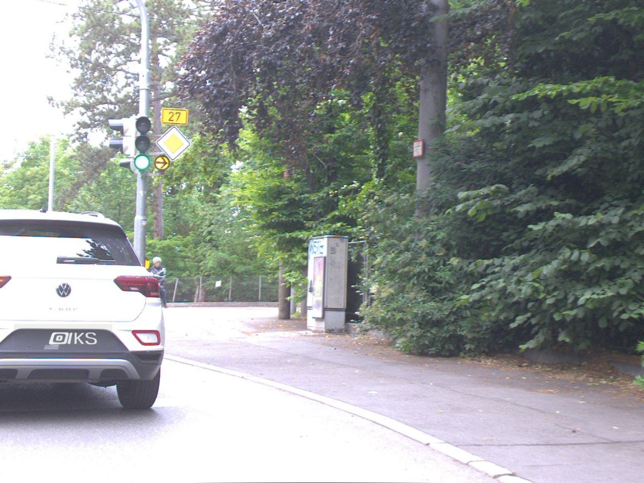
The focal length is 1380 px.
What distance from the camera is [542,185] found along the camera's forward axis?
46.7ft

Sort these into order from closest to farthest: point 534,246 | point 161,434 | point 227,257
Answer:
point 161,434
point 534,246
point 227,257

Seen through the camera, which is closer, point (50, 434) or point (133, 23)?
point (50, 434)

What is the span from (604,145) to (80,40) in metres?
45.4

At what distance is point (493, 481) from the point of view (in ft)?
26.9

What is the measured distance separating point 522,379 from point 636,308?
154 centimetres

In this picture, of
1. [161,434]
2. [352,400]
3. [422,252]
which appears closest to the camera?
[161,434]

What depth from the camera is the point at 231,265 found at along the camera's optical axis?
56.0 metres

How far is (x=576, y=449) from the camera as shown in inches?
371

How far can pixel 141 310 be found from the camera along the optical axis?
9.72m

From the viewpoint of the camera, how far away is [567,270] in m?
12.8

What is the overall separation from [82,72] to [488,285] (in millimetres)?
43679

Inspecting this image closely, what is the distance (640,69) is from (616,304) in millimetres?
2672

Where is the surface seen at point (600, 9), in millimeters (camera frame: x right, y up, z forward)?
(2608, 2159, 12922)

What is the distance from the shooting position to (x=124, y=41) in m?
57.7

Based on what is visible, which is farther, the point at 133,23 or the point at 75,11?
the point at 75,11

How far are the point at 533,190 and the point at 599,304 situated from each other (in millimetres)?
1745

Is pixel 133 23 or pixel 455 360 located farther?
pixel 133 23

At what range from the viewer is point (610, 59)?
14.0m

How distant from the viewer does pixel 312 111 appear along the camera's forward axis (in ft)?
59.1

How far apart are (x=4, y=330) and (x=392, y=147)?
34.5 feet

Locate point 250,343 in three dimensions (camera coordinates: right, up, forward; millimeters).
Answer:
(-925, -1320, 17994)

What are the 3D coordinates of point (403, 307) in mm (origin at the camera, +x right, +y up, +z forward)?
(932, -753, 15866)
